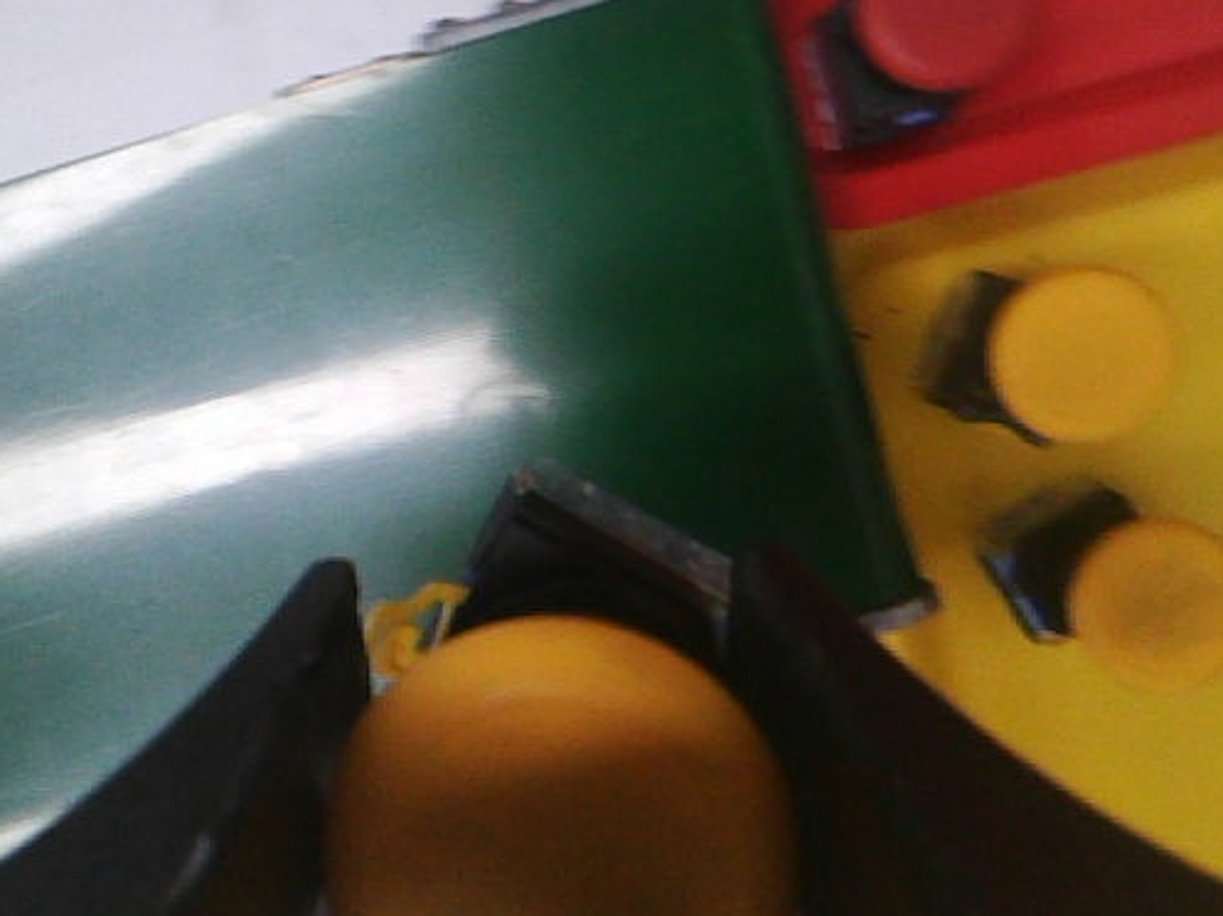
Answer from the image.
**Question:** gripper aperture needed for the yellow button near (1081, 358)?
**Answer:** 3.8 centimeters.

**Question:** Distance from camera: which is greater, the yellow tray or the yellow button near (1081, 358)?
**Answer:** The yellow tray.

